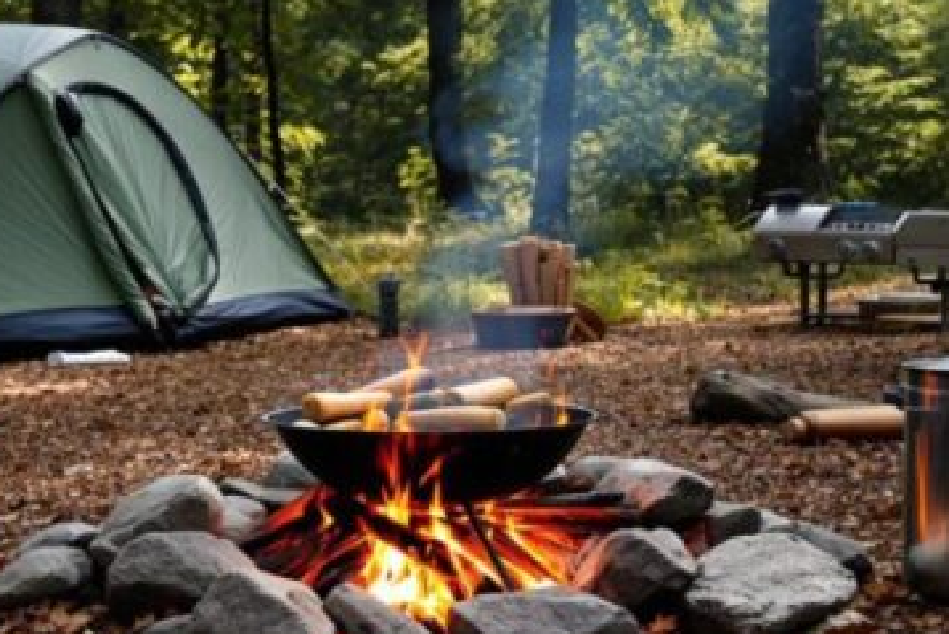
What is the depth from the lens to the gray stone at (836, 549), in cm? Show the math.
Edges: (788, 520), (871, 574)
Actual span parallel to the image plane ~ 26.6 cm
Apparent span = sqrt((871 - 788)**2 + (574 - 520)**2) = 99 px
Focal length ~ 1630 px
Distance from the camera = focal length * actual span / apparent span = 1630 * 26.6 / 99 = 438.0 cm
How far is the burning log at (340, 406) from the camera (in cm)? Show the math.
Edges: (300, 403), (393, 400)
Actual span parallel to the image plane ~ 25.4 cm
Apparent span = sqrt((393 - 300)**2 + (403 - 400)**2) = 93 px
Distance from the camera = focal length * actual span / apparent span = 1630 * 25.4 / 93 = 445.2 cm
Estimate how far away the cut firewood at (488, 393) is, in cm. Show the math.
Edges: (456, 399), (519, 387)
Actual span parallel to the image plane ~ 18.6 cm
Apparent span = sqrt((519 - 456)**2 + (399 - 387)**2) = 64 px
Distance from the camera = focal length * actual span / apparent span = 1630 * 18.6 / 64 = 473.7 cm
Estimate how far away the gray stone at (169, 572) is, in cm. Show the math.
Edges: (104, 570), (253, 566)
Actual span parallel to the image plane ~ 36.9 cm
Apparent span = sqrt((253 - 104)**2 + (570 - 566)**2) = 149 px
Distance from the camera = focal length * actual span / apparent span = 1630 * 36.9 / 149 = 403.7 cm
